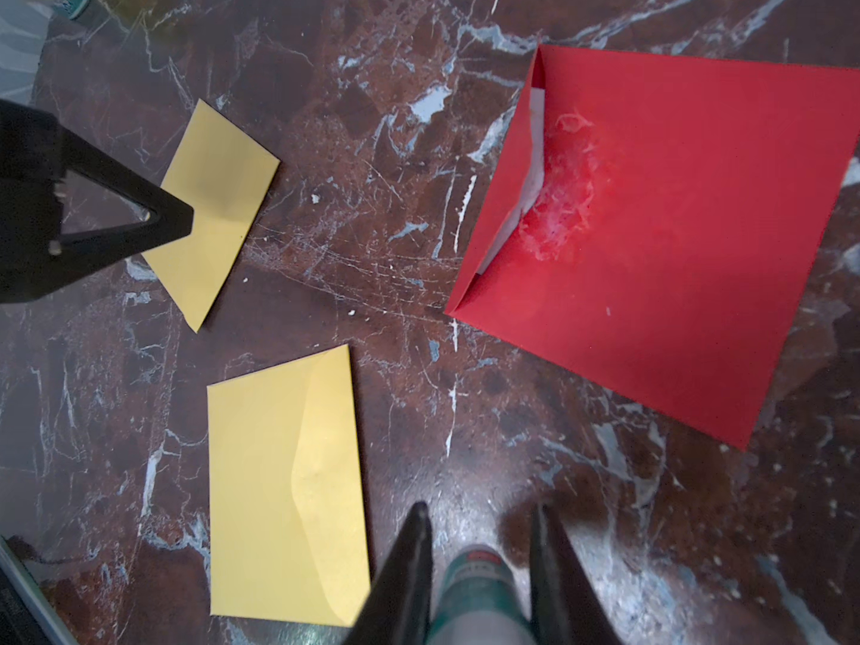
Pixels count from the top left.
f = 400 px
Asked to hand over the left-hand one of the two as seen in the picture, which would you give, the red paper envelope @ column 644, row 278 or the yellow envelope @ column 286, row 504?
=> The yellow envelope.
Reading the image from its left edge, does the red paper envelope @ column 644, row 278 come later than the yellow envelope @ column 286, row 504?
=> Yes.
